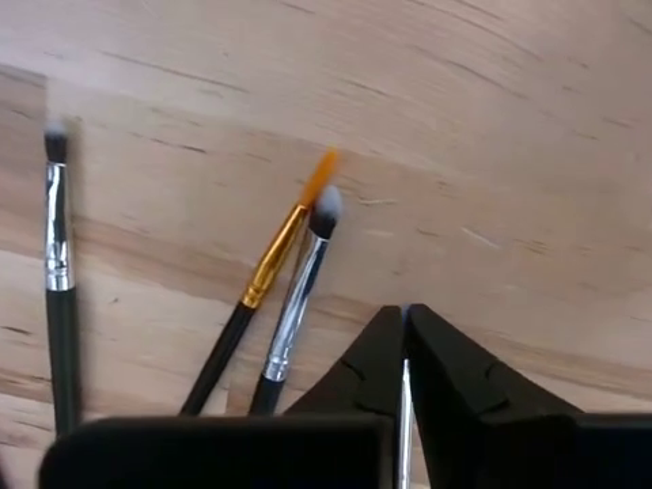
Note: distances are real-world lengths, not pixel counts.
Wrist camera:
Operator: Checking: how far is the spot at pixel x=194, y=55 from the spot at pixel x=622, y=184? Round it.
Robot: Estimated: 10 cm.
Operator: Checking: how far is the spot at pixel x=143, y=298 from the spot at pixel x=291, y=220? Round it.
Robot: Estimated: 4 cm.
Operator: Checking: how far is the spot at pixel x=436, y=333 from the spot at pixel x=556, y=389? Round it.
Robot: Estimated: 5 cm.
